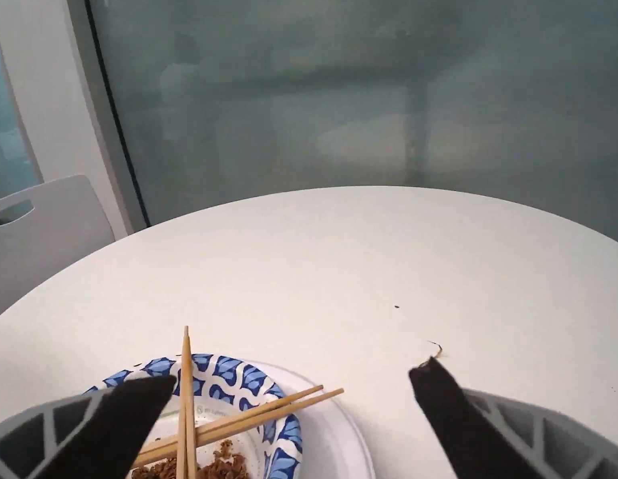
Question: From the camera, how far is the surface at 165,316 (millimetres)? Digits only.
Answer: 462

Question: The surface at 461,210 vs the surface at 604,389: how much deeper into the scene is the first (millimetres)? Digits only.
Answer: 362

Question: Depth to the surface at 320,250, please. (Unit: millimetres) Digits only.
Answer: 577

